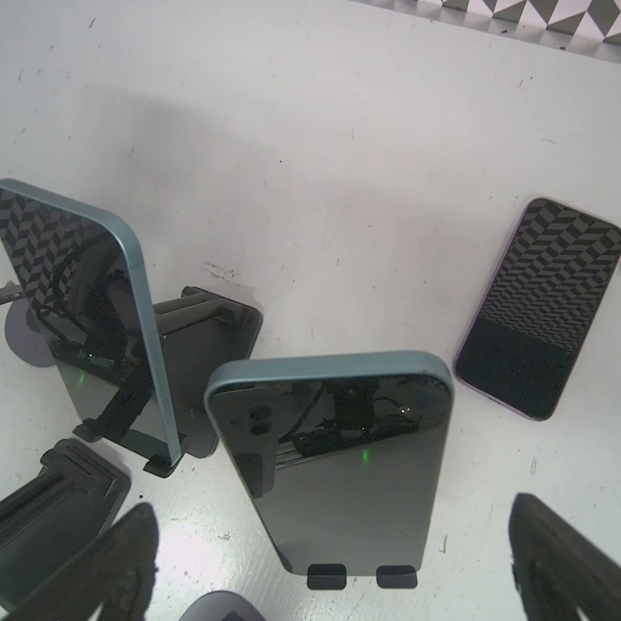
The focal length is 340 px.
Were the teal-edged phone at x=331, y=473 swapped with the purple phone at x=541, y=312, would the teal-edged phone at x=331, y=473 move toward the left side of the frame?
no
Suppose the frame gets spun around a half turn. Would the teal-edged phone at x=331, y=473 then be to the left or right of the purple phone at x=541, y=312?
right
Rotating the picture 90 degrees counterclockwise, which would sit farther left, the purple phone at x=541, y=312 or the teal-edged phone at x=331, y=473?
the purple phone
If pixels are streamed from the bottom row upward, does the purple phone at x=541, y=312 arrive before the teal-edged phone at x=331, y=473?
no
